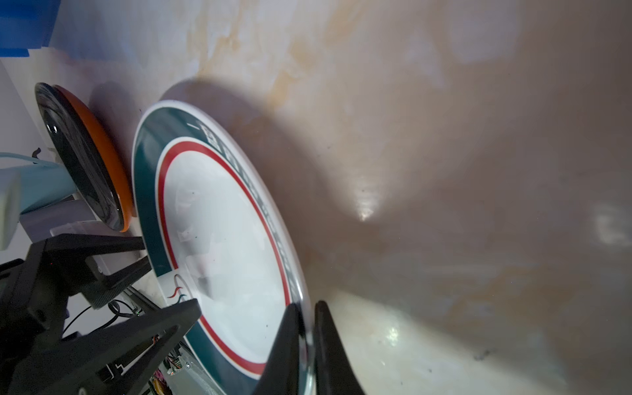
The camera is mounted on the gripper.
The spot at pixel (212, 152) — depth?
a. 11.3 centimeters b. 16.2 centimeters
a. 11.3 centimeters
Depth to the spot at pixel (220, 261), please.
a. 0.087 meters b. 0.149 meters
b. 0.149 meters
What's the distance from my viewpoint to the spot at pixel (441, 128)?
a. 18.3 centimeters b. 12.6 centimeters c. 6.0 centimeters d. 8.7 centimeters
c. 6.0 centimeters
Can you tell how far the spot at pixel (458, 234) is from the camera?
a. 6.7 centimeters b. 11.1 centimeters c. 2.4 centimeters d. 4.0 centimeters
a. 6.7 centimeters
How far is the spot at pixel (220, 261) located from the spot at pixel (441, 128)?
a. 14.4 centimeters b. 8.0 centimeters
a. 14.4 centimeters
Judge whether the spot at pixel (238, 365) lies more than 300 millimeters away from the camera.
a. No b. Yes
a. No
